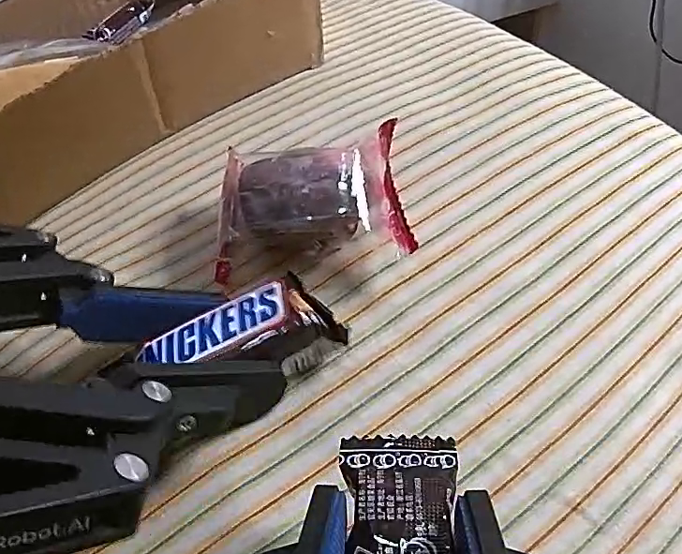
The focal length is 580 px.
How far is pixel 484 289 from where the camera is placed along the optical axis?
0.638 ft

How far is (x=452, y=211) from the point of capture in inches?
8.63

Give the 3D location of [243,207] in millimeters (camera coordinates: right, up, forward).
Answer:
(-33, 24, 192)

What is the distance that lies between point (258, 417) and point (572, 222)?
13.9cm

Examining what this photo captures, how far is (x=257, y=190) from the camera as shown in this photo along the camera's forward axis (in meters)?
0.192

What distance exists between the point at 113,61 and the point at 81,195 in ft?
0.215

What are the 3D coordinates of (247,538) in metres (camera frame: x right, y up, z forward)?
(-0.027, -0.071, 0.146)

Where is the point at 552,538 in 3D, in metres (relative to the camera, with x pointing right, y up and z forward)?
(0.057, -0.071, 0.138)

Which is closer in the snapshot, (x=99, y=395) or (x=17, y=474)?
(x=17, y=474)

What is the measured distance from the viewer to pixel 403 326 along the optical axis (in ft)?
0.615

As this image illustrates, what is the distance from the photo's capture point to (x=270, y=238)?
0.629ft

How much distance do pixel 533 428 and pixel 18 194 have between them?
22.7cm

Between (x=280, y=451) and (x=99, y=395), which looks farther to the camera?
(x=280, y=451)

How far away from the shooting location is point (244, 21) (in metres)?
0.250

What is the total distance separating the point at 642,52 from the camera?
1.824 feet

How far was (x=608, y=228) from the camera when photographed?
8.24 inches

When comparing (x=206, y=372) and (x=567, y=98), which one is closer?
(x=206, y=372)

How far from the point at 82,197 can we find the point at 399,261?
15.1cm

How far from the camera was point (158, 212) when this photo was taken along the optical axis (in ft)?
0.771

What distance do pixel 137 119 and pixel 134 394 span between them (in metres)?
0.165

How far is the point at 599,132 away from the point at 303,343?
0.581ft

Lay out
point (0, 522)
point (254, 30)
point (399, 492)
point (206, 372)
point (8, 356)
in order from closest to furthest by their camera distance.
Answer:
point (0, 522), point (399, 492), point (206, 372), point (8, 356), point (254, 30)

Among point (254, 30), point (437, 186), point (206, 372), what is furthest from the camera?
point (254, 30)
